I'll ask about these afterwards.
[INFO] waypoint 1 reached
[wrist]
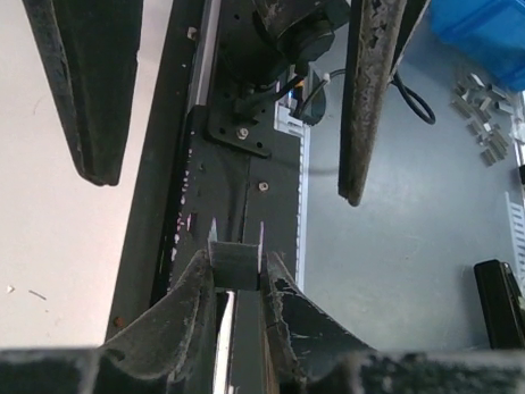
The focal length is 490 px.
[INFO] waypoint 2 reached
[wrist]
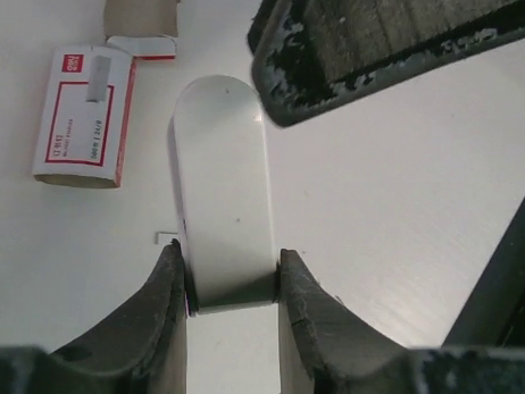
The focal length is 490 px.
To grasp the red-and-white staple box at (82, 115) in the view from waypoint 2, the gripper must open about 1.6 inches.
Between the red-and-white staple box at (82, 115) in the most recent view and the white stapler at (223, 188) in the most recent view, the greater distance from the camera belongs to the red-and-white staple box.
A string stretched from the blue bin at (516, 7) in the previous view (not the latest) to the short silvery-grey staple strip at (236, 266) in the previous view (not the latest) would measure 26.8 inches.
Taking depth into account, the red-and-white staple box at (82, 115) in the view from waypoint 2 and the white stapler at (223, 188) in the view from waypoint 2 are 5.3 inches apart.
